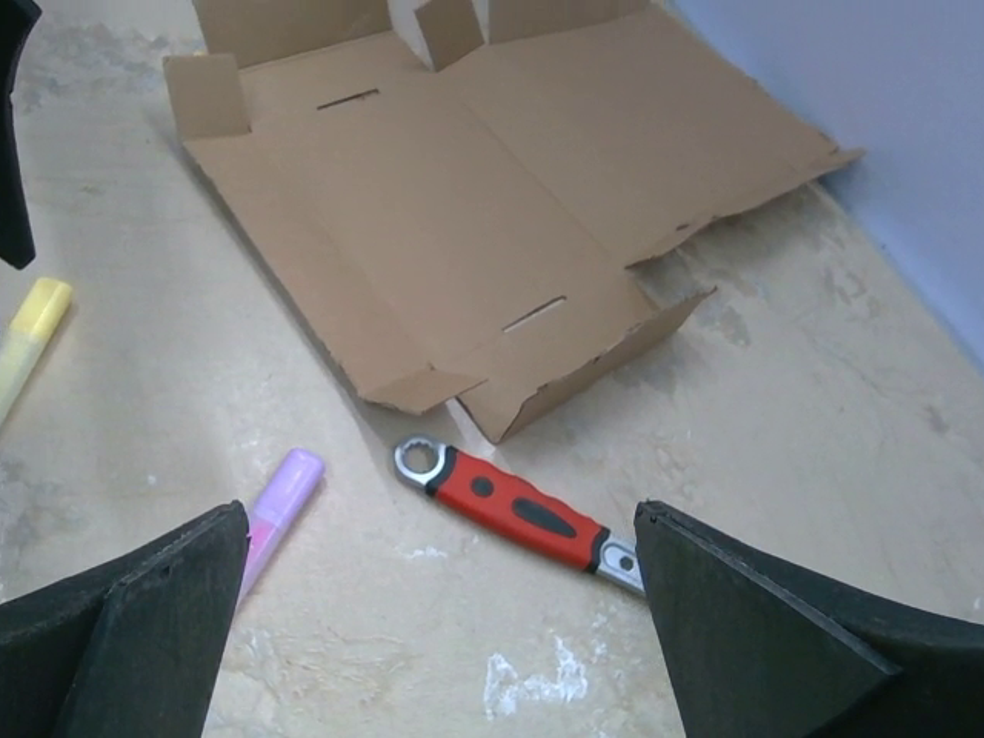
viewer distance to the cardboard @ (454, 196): 528 mm
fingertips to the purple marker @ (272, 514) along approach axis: 114 mm
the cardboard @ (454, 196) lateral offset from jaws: 5 mm right
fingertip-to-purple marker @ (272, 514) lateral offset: 95 mm left
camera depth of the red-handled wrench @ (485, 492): 394 mm
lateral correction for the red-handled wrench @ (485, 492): Right
